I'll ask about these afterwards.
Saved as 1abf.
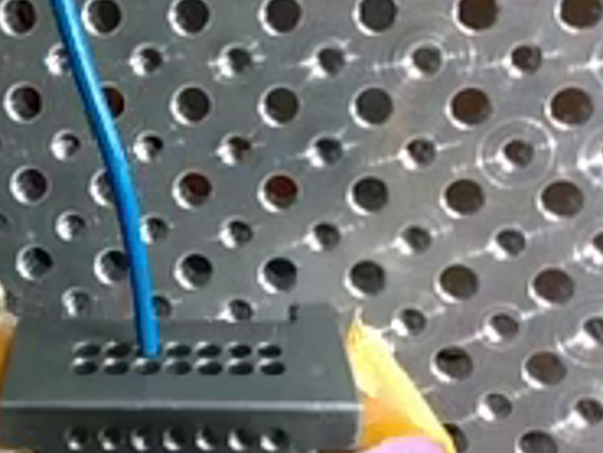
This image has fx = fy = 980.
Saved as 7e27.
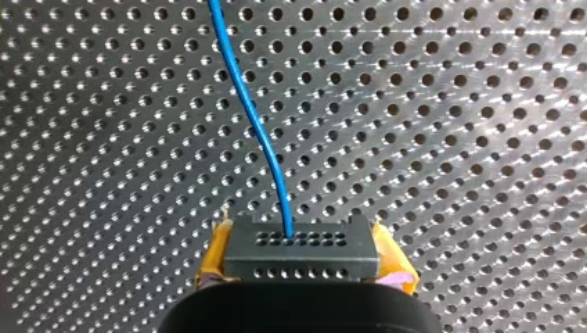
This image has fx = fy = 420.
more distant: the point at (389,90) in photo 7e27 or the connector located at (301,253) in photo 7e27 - The point at (389,90) in photo 7e27.
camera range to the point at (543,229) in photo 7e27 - 298 millimetres.
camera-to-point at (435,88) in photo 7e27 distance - 274 millimetres.
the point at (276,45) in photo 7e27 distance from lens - 284 millimetres.
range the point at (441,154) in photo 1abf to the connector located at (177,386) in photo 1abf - 116 millimetres.
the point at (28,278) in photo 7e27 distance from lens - 402 millimetres.
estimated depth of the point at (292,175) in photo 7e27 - 316 millimetres.
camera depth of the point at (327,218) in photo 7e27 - 324 millimetres.
